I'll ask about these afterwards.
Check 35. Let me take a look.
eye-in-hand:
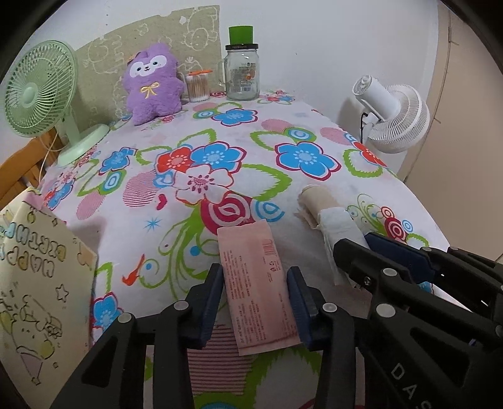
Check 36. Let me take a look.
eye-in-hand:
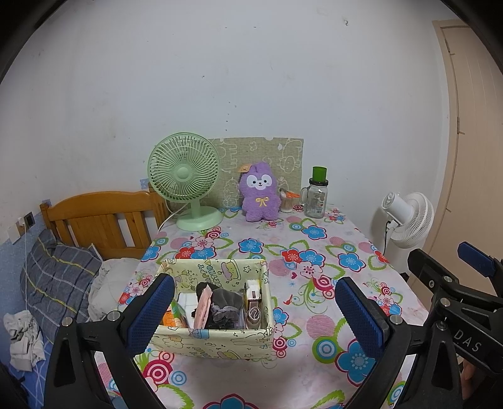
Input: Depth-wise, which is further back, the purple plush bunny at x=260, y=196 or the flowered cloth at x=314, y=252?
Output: purple plush bunny
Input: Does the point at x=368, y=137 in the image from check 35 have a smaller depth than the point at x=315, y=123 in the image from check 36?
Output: yes
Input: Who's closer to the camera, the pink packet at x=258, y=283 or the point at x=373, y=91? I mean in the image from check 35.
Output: pink packet at x=258, y=283
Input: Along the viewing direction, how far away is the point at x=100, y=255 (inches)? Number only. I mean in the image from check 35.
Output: 5.6
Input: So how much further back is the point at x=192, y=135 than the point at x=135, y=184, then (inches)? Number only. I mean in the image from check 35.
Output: 2.7
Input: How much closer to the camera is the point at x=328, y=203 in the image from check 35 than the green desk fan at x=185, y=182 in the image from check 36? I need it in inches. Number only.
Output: 14.8
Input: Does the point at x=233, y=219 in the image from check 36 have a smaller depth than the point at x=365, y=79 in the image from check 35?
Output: no
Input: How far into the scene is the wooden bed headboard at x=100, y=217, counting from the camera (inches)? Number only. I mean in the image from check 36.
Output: 28.8
